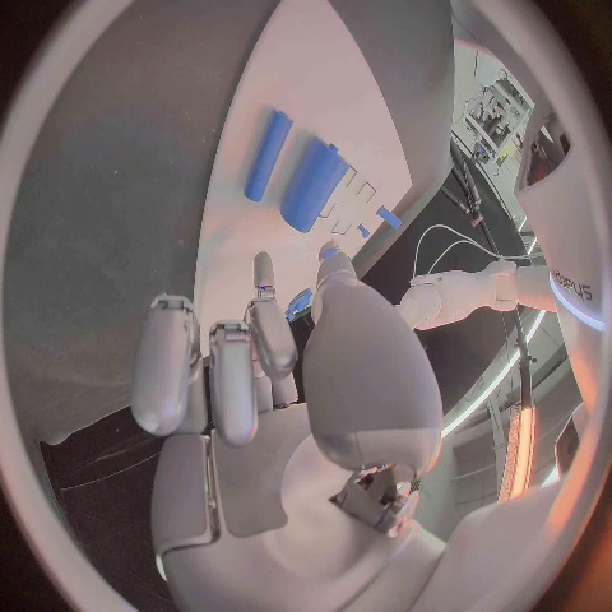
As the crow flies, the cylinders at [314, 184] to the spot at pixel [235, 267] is 10.7 cm.
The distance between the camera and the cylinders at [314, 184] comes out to 11.6 cm.
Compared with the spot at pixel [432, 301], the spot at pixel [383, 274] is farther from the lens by 40.0 cm.
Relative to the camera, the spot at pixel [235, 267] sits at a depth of 17.6 cm.
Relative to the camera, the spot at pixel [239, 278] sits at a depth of 19.5 cm.
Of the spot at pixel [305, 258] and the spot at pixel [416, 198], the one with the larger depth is the spot at pixel [416, 198].
